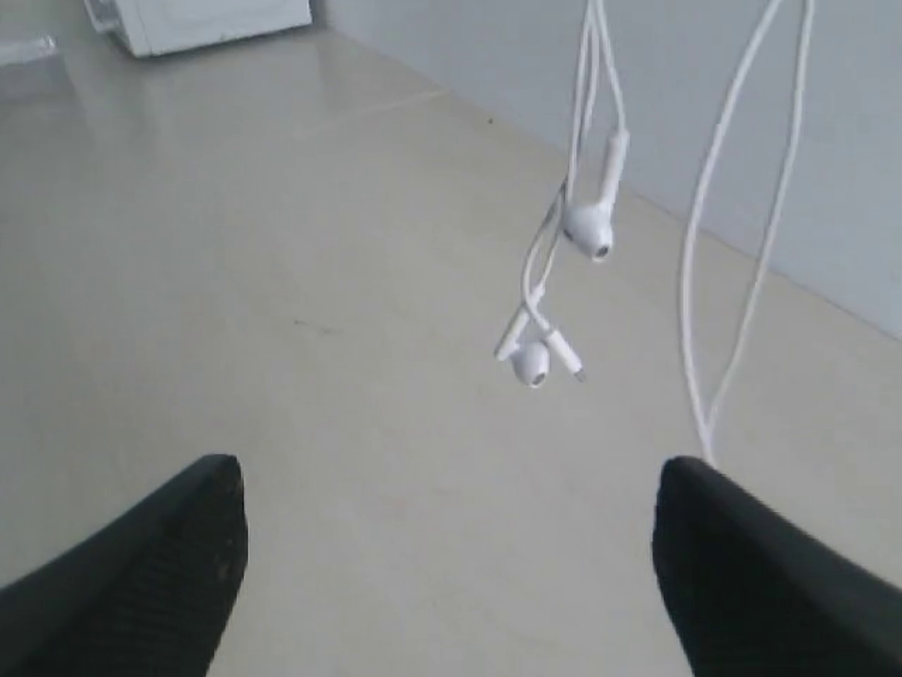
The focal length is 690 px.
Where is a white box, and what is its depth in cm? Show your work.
Position in the image: (213, 21)
Edges: (95, 28), (292, 28)
Apparent size = 292 - 95 = 197 px
Real size ~ 31.7 cm
Distance = focal length * real size / apparent size = 690 * 31.7 / 197 = 111.0 cm
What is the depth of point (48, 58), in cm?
101.1
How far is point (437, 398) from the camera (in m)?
0.486
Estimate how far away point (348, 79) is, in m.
0.996
